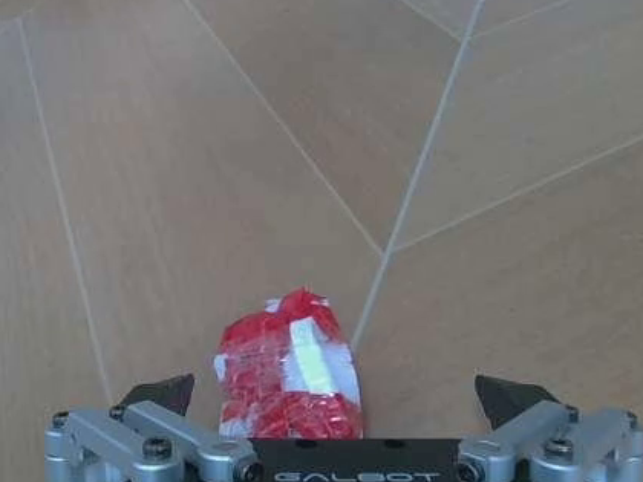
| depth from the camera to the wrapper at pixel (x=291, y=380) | 0.21 meters |
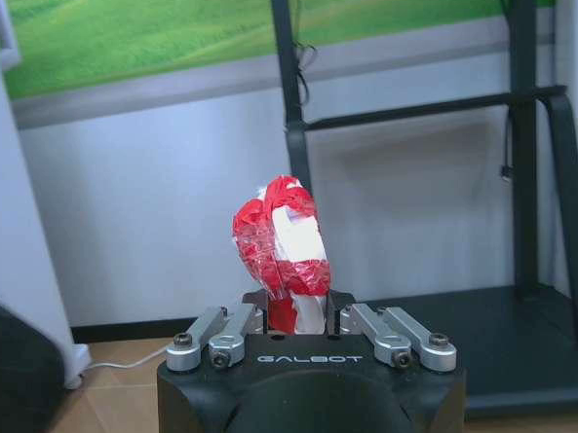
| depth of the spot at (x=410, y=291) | 1.10 meters |
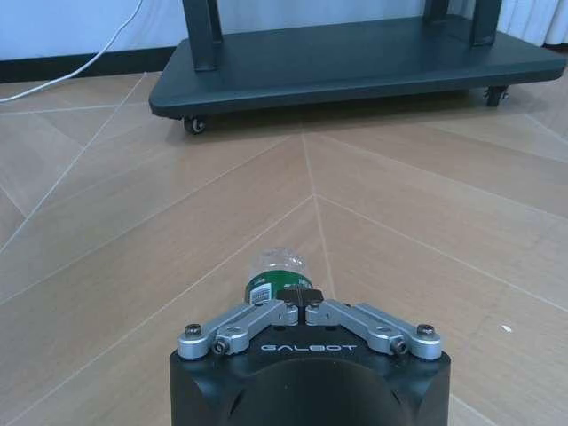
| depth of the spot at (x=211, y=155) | 0.58 meters |
